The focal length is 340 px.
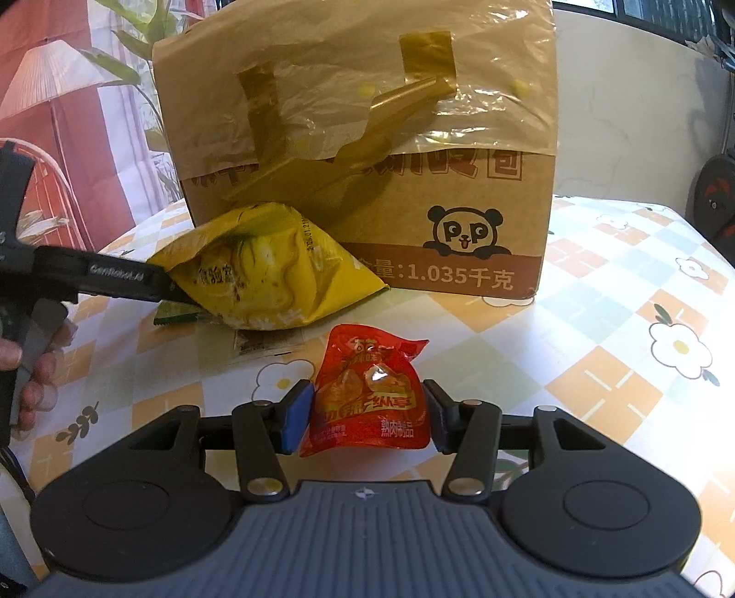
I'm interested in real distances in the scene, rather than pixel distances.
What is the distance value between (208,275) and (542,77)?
0.216 meters

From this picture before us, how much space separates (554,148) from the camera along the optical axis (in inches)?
6.21

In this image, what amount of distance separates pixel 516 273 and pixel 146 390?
26.2 centimetres

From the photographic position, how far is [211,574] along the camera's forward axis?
1.34 inches

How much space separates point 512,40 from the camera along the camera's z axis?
4.97 inches

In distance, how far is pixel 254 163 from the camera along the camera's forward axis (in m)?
0.224

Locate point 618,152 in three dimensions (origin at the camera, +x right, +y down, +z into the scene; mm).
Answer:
(1074, -654, 1063)

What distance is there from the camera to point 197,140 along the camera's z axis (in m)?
0.227

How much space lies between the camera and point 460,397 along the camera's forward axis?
6.67 inches

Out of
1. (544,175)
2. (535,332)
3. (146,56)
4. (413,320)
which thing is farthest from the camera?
(146,56)

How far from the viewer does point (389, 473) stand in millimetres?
140

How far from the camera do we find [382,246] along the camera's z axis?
0.770 feet

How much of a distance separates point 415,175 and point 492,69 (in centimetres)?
8.0

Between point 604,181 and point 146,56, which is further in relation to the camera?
point 604,181

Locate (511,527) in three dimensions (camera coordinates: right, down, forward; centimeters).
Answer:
(2.4, 3.6, 4.4)

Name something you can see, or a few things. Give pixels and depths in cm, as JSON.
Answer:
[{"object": "red packet", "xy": [370, 394], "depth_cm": 12.7}, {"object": "box", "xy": [367, 160], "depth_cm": 19.1}]

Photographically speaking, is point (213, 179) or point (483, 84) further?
point (213, 179)

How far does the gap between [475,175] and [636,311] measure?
0.156 metres
